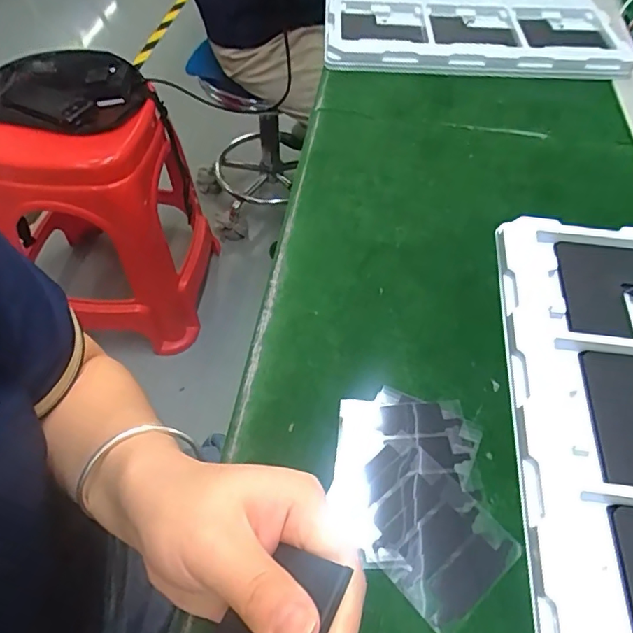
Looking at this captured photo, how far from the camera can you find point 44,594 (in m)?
0.29

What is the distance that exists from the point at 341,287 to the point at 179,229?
117.2 centimetres

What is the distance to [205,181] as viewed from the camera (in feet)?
5.01

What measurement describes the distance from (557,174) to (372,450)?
315 mm

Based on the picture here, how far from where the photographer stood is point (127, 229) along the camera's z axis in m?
1.07

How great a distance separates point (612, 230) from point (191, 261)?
967 mm

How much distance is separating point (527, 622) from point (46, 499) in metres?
0.26

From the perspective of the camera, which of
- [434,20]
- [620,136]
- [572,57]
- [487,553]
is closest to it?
[487,553]

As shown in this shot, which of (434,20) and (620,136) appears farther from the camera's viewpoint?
(434,20)

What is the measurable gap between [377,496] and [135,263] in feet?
3.02

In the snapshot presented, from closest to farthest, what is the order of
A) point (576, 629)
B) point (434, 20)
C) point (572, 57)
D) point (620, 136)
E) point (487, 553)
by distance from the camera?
point (576, 629) < point (487, 553) < point (620, 136) < point (572, 57) < point (434, 20)

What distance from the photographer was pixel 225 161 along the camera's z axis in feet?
4.97

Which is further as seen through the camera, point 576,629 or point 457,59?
point 457,59

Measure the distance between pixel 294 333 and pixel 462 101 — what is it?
36.2 centimetres

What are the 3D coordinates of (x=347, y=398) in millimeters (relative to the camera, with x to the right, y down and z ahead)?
(19, 51, 325)

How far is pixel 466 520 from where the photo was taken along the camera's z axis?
0.28m

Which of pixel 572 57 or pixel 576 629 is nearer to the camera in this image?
pixel 576 629

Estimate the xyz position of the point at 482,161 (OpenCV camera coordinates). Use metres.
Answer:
(0.143, -0.134, 0.458)

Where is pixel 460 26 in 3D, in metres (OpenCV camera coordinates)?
(0.176, -0.356, 0.649)

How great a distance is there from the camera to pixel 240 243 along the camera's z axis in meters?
1.50

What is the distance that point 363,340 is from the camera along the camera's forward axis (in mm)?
350

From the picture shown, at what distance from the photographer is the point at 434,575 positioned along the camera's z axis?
0.26 metres

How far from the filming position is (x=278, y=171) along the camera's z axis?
149.2 centimetres
